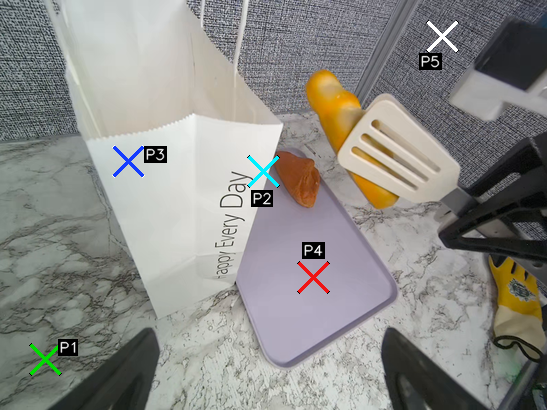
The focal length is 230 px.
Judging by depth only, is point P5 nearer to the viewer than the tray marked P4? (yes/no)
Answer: No
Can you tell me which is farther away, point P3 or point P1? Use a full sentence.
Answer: Between point P1 and point P3, the one that lies farther from the camera is point P1.
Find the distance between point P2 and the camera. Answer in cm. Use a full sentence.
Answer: Judging by eye, point P2 is 17.8 cm from the camera.
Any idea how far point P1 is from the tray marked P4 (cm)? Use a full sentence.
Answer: distance from point P1 to the tray marked P4 is roughly 35.8 cm
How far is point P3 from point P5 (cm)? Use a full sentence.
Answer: The actual distance between point P3 and point P5 is close to 81.1 cm.
